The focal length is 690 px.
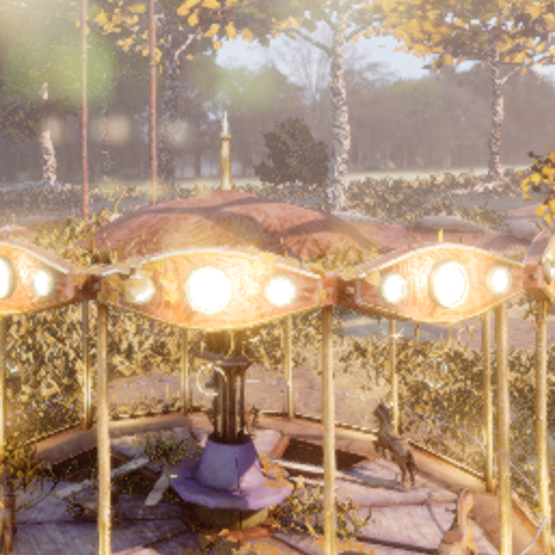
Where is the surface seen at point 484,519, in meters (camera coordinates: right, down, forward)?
(2.54, 3.03, 10.45)

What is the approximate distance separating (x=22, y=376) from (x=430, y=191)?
38660 millimetres

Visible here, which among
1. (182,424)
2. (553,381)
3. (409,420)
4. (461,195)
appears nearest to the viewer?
(182,424)

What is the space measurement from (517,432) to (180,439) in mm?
6979

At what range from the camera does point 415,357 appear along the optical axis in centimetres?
1835

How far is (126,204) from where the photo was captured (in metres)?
58.7

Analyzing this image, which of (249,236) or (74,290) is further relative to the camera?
(249,236)

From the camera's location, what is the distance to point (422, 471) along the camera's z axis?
11.8 m

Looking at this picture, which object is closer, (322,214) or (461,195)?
(322,214)

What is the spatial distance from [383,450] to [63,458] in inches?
200

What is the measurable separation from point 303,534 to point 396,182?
4645 cm

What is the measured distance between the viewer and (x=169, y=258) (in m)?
5.64

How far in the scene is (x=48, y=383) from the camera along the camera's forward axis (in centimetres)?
1719

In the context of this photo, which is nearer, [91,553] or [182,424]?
[91,553]

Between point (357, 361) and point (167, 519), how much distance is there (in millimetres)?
9211

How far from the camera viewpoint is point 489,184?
47179 millimetres

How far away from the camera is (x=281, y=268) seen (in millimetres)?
5686

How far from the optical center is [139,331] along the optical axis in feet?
61.0

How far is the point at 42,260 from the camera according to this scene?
583 centimetres

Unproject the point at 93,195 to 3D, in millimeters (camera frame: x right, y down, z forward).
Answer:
(-16824, -7531, 60740)

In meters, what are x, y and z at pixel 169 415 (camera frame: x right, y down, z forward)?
(-2.14, 2.52, 13.49)

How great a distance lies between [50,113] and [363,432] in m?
41.5

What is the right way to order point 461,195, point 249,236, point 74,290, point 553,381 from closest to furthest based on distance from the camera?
1. point 74,290
2. point 249,236
3. point 553,381
4. point 461,195
